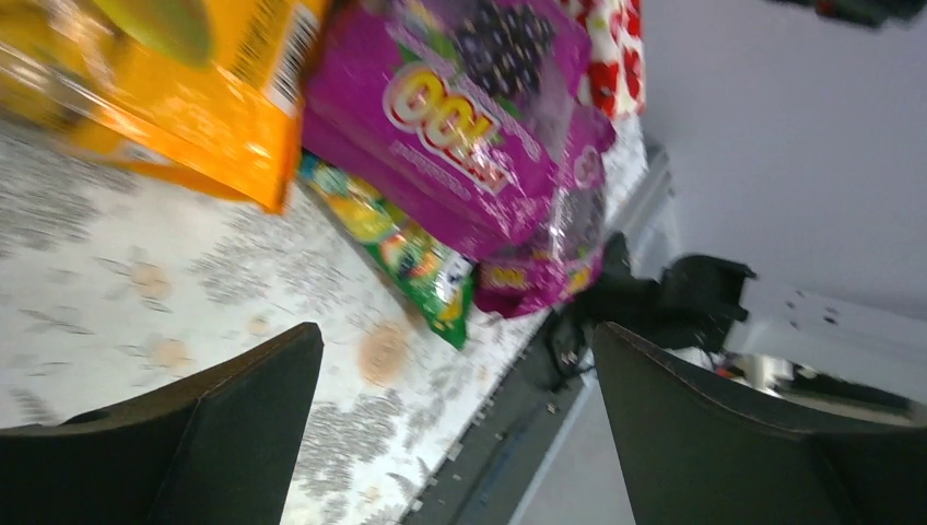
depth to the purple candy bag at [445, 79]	8.2 inches.
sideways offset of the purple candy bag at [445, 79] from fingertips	Left by 0.3 inches.
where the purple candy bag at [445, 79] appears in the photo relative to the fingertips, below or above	Above.
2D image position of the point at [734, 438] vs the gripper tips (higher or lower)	Lower.
